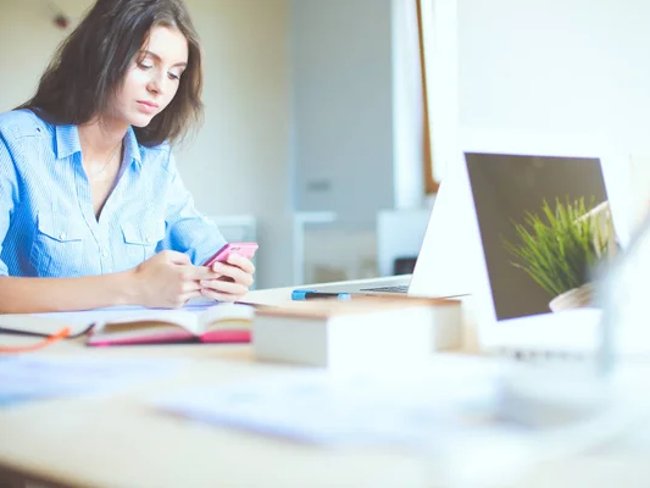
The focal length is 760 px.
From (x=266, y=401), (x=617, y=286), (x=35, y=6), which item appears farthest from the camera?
(x=35, y=6)

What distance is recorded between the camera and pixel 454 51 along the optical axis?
10.2 ft

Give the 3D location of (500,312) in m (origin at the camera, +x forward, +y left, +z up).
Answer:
(0.82, -0.19, -0.07)

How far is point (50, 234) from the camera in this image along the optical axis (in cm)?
149

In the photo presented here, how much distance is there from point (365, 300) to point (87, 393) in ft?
1.15

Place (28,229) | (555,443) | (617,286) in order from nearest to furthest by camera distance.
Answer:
(555,443) < (617,286) < (28,229)

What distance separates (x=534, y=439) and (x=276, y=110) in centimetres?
391

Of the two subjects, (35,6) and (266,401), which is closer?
(266,401)

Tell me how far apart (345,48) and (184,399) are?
3.53 m

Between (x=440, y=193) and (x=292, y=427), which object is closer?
(x=292, y=427)

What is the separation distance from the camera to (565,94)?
97.4 inches

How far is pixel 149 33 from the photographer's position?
1.51 metres

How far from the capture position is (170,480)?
0.41 m

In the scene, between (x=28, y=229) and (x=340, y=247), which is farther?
(x=340, y=247)

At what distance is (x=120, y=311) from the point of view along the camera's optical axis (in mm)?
1160

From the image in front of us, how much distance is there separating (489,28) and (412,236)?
1.11 meters

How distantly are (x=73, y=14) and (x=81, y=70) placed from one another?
2075mm

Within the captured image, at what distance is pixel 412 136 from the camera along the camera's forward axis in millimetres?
3747

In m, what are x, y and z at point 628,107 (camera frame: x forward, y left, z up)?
(2.27, -0.91, 0.41)

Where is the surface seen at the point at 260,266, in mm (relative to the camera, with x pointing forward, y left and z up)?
(4147, 353, -123)

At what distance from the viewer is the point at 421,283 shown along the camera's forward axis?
101 centimetres

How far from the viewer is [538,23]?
260 centimetres

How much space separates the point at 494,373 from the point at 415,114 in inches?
125
